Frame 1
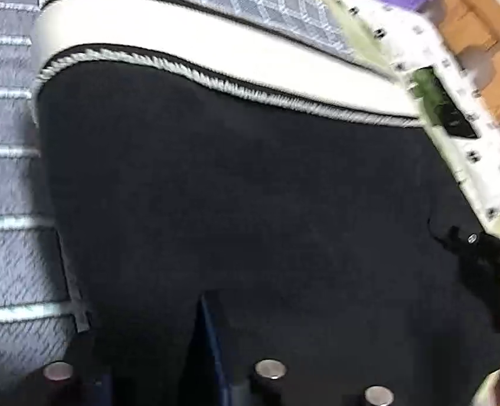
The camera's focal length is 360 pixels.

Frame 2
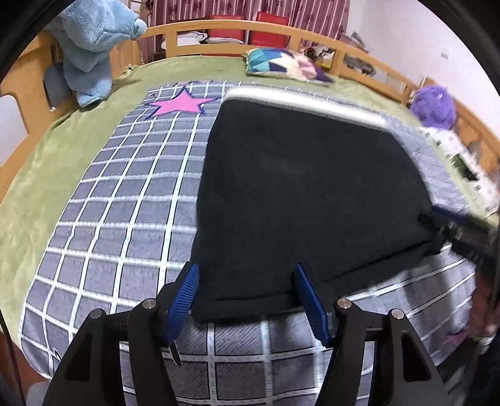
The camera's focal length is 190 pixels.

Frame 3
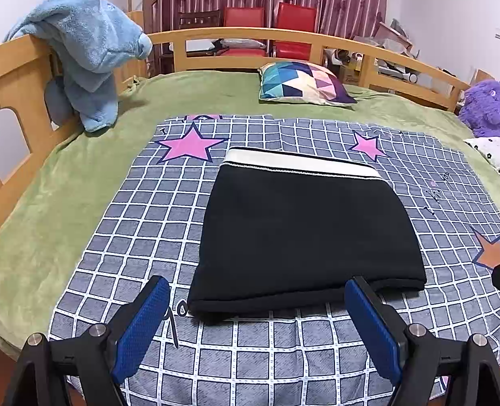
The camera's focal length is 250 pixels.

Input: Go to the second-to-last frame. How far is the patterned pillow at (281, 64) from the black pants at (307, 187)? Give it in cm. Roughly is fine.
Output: 68
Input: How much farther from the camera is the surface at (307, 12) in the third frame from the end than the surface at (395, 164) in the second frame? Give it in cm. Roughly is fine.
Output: 24
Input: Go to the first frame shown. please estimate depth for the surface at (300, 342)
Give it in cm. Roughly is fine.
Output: 15
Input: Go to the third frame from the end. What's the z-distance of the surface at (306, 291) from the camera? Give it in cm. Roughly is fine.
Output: 16
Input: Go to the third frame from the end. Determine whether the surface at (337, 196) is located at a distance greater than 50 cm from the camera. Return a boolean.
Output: False
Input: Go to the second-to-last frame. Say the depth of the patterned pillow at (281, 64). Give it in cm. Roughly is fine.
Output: 59
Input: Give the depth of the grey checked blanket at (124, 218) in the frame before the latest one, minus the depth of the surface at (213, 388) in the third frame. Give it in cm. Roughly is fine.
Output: -4
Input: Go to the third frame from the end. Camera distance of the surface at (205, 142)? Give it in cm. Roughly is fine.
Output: 15
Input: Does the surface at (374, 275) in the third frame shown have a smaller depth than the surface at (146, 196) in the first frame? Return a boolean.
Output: False
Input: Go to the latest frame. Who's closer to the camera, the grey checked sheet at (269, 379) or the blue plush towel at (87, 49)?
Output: grey checked sheet
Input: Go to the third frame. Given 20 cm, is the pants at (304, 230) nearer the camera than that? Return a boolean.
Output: False
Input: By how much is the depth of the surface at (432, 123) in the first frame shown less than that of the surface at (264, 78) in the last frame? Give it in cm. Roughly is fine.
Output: 18
